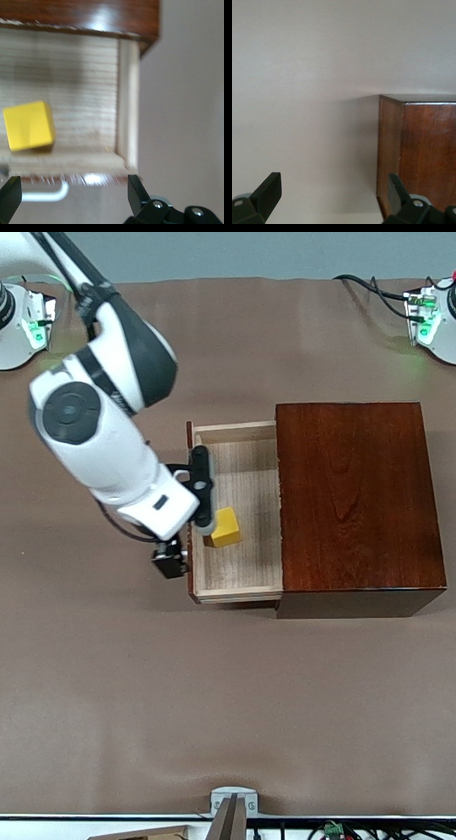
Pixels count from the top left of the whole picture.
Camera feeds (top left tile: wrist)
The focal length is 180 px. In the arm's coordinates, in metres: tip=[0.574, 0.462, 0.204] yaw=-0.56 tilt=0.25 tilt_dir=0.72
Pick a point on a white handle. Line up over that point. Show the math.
White handle: at (44, 196)
Spot straight below the gripper: (74, 172)
Gap right in the image: about -0.037 m
Gap up in the image: about -0.036 m
Image right, in the arm's axes = (cos(yaw), sin(yaw)) = (cos(-0.56), sin(-0.56)) = (0.847, -0.531)
Image up, in the arm's axes = (-sin(yaw), cos(yaw)) = (0.531, 0.847)
Move = gap right * image right + gap up * image up = -0.037 * (0.847, -0.531) + (-0.036) * (0.531, 0.847) = (-0.050, -0.011) m
Goal = tip + move = (0.574, 0.462) + (-0.050, -0.011) = (0.524, 0.451) m
Distance to move = sqrt((-0.050)^2 + (-0.011)^2) = 0.051 m
Lined up to begin with (within 0.02 m)? 0.051 >= 0.02, so no
